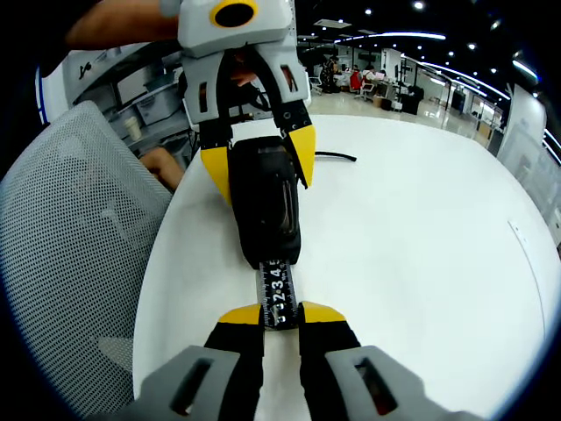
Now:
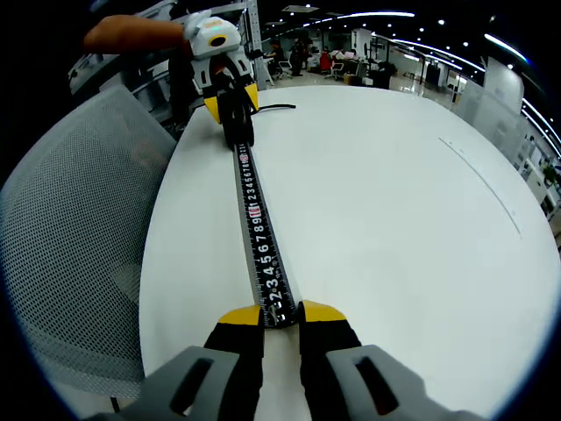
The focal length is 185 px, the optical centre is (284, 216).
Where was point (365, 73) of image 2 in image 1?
[394, 96]
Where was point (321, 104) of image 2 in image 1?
[387, 157]
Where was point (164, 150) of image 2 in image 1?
[149, 214]
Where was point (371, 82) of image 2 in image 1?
[400, 106]
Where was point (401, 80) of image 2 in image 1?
[427, 104]
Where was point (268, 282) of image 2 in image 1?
moved
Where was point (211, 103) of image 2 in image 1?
[215, 163]
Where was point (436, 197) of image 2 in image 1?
out of view
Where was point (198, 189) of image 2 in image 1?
hidden
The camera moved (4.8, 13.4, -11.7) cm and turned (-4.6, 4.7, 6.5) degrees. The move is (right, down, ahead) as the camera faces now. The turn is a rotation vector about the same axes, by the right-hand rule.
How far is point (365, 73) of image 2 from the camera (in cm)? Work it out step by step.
Same point in image 1: (394, 96)
Lens distortion: too large to triangulate
Depth by eye ≈ 348.2 cm
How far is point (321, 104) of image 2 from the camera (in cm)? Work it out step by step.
Same point in image 1: (387, 157)
Lens distortion: too large to triangulate
Depth by eye ≈ 39.0 cm
